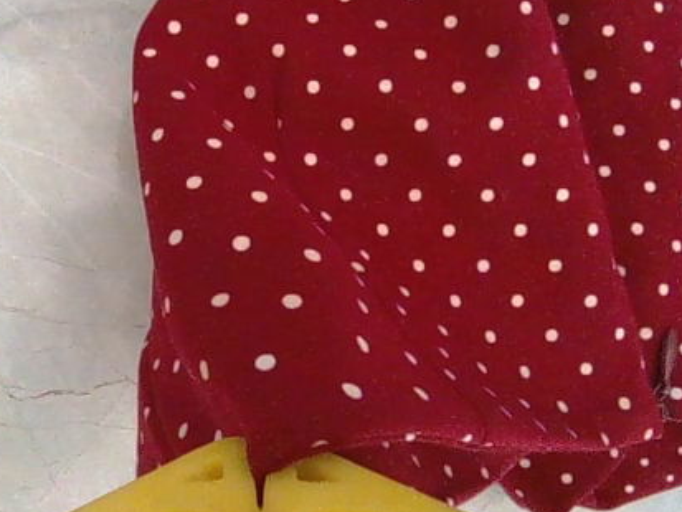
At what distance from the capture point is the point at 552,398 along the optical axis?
0.559ft

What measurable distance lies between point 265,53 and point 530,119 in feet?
0.25

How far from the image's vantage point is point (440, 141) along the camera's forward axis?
18.0 cm

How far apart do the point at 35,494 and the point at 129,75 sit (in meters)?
0.14

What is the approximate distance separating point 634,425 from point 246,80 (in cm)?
13.5

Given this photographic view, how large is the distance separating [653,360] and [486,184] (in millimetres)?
71

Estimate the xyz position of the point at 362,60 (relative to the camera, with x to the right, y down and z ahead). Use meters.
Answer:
(0.006, -0.056, 0.184)

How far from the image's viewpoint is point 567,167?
7.09 inches

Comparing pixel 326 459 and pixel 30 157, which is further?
pixel 30 157

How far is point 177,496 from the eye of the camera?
0.238 feet

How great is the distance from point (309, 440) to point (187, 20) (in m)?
0.13

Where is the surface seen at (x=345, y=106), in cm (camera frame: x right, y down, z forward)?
(0.1, -4.2, 18.2)

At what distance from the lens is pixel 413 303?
17.2 centimetres

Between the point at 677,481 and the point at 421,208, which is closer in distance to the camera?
the point at 421,208

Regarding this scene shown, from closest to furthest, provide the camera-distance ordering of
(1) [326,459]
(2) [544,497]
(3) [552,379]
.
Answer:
(1) [326,459], (3) [552,379], (2) [544,497]

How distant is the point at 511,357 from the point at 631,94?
0.302 ft

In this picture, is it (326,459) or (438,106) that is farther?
(438,106)

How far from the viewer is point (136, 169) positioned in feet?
0.66

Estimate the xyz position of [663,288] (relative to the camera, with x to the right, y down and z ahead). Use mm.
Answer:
(91, 9, 198)

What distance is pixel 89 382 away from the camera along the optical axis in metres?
0.20

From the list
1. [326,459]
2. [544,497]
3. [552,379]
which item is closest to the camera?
[326,459]

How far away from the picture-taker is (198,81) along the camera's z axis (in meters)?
0.17

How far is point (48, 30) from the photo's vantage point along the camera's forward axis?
0.19 m
